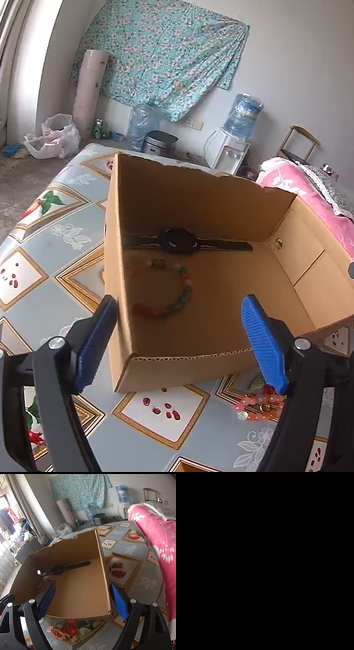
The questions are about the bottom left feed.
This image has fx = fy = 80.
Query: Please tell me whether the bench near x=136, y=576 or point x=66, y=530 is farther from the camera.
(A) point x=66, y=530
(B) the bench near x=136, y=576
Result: A
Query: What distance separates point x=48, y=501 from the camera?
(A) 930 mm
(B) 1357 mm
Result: B
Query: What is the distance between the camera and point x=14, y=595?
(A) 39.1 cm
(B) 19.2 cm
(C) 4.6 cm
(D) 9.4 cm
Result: B
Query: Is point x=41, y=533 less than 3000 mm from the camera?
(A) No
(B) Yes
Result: B
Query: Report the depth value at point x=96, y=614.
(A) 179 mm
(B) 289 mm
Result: A
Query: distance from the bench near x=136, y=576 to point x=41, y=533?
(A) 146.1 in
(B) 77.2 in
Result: B
